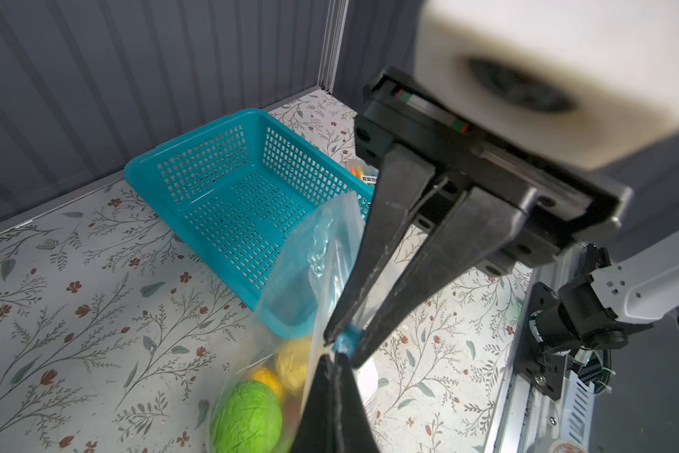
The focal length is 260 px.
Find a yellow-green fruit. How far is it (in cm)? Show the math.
Location: (246, 424)
Edges: (215, 416), (281, 416)
Size in the image = 281 - 215 = 66 px
Real size ~ 6.2 cm
Distance from the camera = focal length * real size / size in the image = 260 * 6.2 / 66 = 24.4 cm
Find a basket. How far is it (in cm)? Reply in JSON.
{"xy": [236, 179], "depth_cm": 53.8}
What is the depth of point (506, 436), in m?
0.37
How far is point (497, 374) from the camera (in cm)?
41.7
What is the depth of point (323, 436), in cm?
6.1
